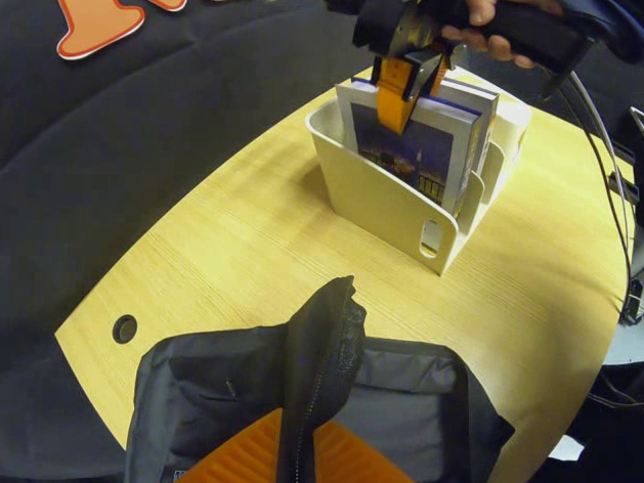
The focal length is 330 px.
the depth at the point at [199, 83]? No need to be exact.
The depth is 18 inches.
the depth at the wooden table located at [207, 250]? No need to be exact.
The depth is 21 inches.
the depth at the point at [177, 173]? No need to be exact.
The depth is 22 inches.
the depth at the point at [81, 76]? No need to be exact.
The depth is 11 inches.
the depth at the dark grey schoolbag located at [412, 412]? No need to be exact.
The depth is 13 inches.
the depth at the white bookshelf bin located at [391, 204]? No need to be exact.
The depth is 16 inches.
